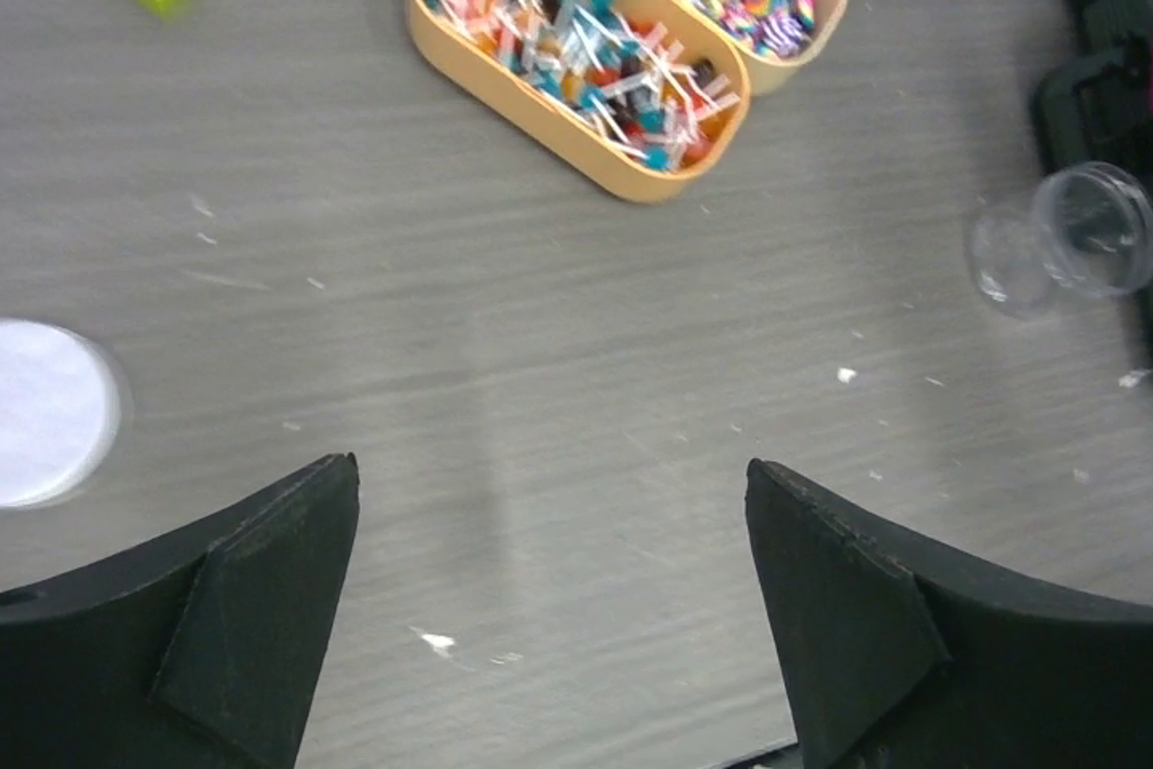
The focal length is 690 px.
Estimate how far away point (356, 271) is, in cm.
35.6
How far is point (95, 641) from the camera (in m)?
0.07
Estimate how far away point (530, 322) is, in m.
0.38
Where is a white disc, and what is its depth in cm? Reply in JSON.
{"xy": [4, 399], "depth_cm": 30.0}
